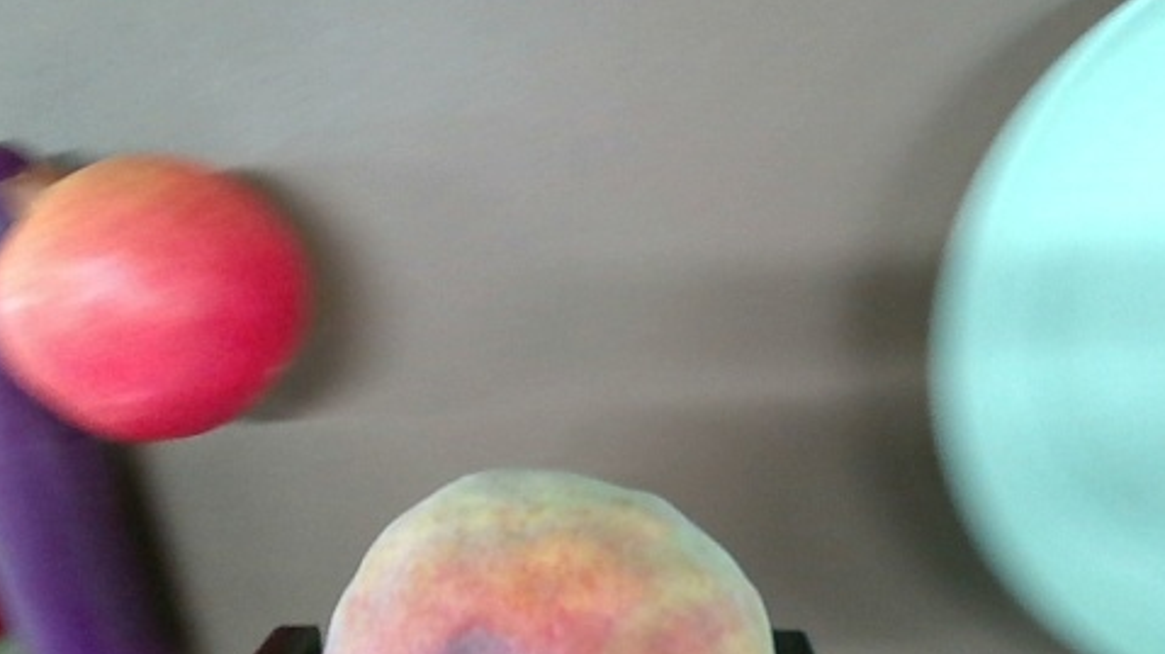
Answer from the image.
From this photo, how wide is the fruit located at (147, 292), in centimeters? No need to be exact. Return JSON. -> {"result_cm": 7}
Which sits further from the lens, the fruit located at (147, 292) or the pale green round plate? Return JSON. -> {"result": "pale green round plate"}
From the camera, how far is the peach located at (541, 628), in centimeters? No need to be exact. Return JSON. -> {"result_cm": 13}
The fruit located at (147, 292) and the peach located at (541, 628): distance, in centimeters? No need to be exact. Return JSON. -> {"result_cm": 16}
